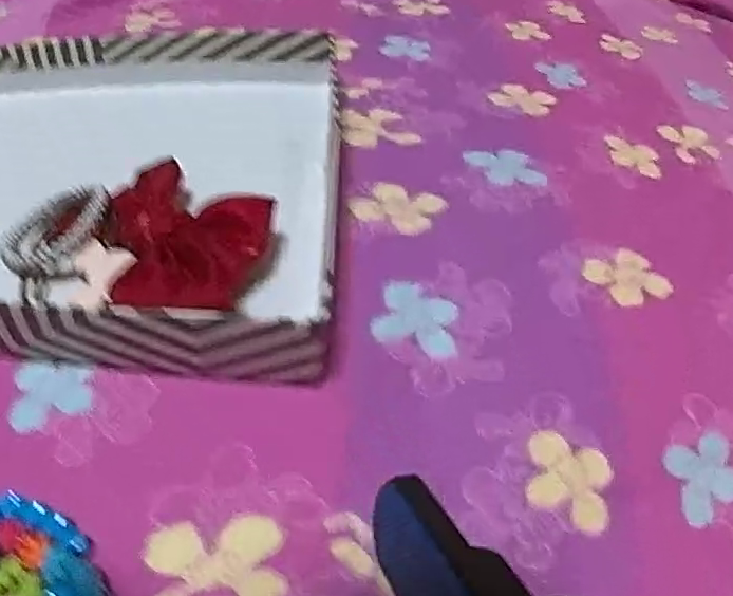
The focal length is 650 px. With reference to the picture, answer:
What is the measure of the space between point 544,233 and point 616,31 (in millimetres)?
304

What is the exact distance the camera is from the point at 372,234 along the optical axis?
29.5cm

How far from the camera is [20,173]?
31.3 cm

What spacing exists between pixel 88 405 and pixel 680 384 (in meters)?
0.24

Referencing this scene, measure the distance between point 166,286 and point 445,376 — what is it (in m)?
0.11

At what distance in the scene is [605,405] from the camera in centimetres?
24.0

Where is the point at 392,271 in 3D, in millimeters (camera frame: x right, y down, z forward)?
(11, -11, 280)

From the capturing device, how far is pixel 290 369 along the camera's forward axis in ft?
0.74

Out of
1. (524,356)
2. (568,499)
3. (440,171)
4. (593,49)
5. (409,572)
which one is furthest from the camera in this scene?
(593,49)

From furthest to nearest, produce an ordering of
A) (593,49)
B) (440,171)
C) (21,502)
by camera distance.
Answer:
(593,49)
(440,171)
(21,502)

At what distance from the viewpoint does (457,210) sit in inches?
12.29

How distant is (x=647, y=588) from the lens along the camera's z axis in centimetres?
19.0

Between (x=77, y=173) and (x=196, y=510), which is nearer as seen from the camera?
(x=196, y=510)

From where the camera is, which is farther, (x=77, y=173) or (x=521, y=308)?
(x=77, y=173)

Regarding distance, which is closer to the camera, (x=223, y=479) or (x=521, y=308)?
(x=223, y=479)

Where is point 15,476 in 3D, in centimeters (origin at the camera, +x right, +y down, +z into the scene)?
(-12.0, 6.4, 19.6)

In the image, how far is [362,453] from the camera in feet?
0.72

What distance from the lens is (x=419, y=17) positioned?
478 millimetres

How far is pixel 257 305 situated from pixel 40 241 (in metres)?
0.11

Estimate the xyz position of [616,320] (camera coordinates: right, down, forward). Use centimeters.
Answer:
(11.2, 0.9, 27.0)

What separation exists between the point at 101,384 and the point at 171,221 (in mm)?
75

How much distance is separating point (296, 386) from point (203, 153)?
6.14 inches

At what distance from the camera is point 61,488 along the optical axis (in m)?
0.20
